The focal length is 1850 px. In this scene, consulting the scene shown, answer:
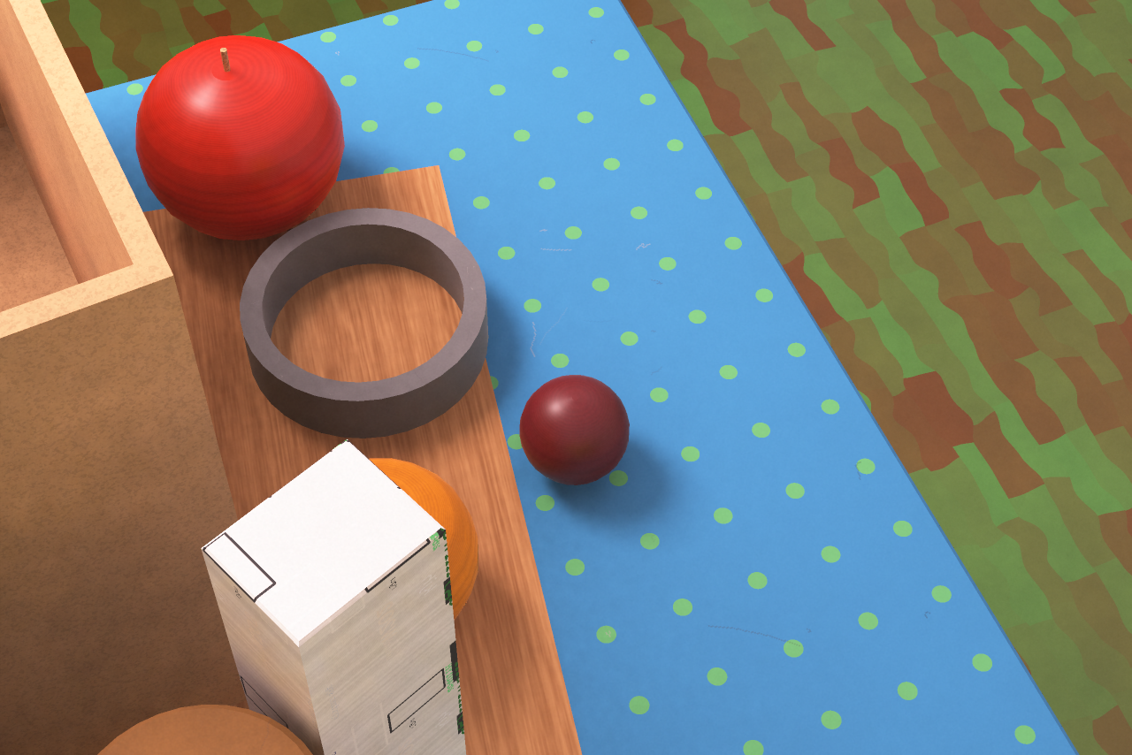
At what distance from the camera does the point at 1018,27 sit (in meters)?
1.765

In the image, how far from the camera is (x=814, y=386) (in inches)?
27.78

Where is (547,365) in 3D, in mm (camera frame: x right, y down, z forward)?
(-7, -5, 711)

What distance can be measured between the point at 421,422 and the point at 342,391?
0.115ft

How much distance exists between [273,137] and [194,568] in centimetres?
20.4

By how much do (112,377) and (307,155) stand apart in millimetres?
248

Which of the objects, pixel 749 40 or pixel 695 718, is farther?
pixel 749 40

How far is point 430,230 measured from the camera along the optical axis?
0.719 metres

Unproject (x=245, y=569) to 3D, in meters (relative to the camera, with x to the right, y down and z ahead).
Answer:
(-0.074, 0.045, 0.429)

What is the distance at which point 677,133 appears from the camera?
783mm

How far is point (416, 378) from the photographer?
2.220 feet

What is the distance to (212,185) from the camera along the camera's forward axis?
69.6 centimetres

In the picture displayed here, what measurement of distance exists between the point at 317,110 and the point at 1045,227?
1.046m

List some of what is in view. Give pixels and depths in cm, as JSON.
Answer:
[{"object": "ball", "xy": [574, 430], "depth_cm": 64.9}]

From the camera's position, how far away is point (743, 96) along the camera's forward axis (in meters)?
1.710

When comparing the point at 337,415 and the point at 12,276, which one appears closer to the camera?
the point at 337,415

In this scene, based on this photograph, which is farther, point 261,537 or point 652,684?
point 652,684

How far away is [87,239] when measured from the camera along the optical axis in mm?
580
